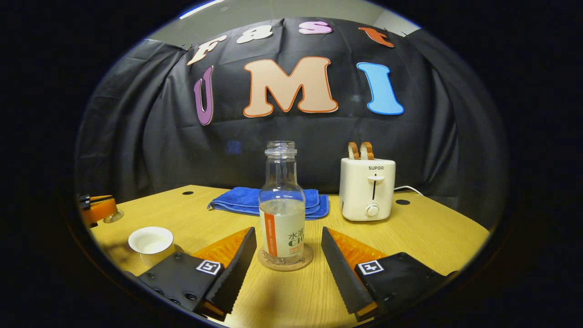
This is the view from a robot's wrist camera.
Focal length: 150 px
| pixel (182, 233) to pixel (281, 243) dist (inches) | 9.9 |
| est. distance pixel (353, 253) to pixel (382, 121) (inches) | 21.9 |
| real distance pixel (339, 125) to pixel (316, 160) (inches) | 6.8 |
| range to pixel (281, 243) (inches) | 6.4 |
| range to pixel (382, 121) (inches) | 18.2 |
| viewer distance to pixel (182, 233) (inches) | 9.0 |
